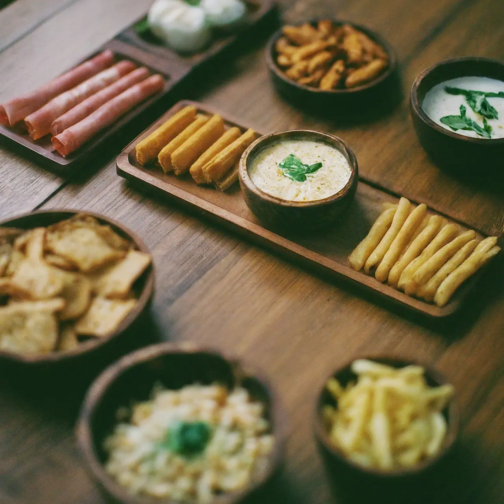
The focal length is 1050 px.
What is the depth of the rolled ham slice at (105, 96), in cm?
91.4
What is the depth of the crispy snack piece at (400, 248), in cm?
80.4
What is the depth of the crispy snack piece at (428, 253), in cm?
79.6
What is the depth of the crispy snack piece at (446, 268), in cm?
78.3
